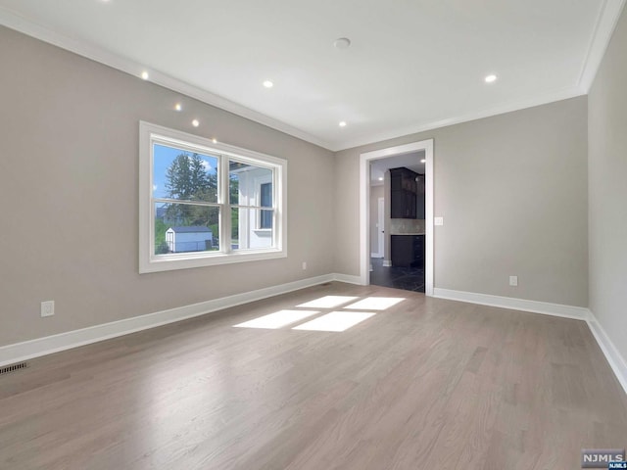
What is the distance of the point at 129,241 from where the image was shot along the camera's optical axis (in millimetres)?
2844

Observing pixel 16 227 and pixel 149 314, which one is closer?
pixel 16 227

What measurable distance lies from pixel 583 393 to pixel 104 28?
14.8 feet

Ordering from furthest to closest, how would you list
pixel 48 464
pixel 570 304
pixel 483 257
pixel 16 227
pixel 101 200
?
pixel 483 257, pixel 570 304, pixel 101 200, pixel 16 227, pixel 48 464

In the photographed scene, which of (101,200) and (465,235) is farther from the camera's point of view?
(465,235)

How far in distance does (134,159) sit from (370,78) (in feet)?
8.83

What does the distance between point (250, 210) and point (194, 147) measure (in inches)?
46.5

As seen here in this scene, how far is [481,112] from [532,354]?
316cm

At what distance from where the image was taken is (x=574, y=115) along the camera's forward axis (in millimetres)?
3262

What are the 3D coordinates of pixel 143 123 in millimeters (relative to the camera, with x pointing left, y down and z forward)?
(1799, -1177, 2918)

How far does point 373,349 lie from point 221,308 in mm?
2107

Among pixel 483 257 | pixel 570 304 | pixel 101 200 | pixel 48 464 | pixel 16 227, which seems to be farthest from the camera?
pixel 483 257

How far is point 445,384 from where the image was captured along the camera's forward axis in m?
1.91

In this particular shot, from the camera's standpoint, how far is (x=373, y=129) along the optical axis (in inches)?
185

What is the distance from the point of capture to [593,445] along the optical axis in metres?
1.36

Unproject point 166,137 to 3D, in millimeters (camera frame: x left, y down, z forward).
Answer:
(1676, -1108, 3133)

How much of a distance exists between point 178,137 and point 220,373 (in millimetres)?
2607

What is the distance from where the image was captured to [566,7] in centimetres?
206

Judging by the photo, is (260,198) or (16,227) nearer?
(16,227)

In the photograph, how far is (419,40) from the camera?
245 centimetres

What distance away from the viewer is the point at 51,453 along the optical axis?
1.31 metres

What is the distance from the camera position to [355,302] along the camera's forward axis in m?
4.02

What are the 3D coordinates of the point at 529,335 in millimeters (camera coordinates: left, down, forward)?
(-2167, 1007, 2766)
